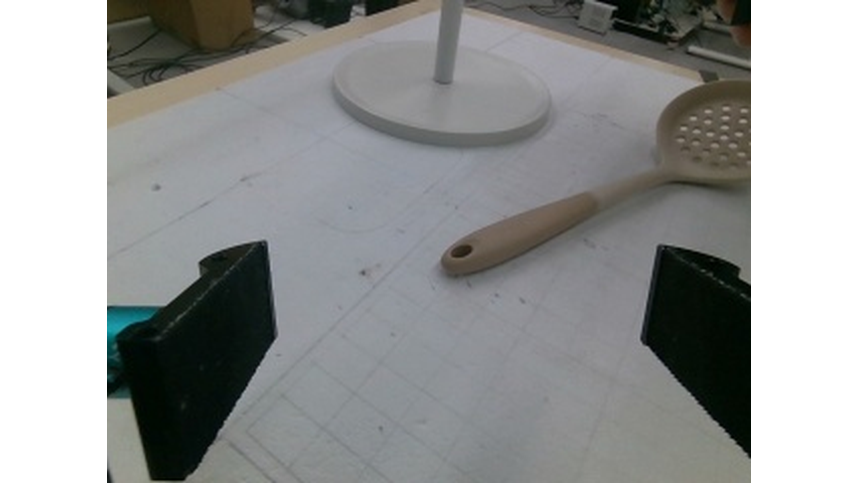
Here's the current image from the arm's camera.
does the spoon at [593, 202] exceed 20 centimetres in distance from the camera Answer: Yes
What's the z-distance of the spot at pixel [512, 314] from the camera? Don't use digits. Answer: Twenty-four centimetres
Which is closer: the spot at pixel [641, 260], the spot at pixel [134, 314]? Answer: The spot at pixel [134, 314]
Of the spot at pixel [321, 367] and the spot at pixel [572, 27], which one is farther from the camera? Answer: The spot at pixel [572, 27]
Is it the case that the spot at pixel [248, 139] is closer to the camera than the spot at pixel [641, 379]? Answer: No
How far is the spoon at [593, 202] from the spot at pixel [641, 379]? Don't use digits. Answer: Thirteen centimetres
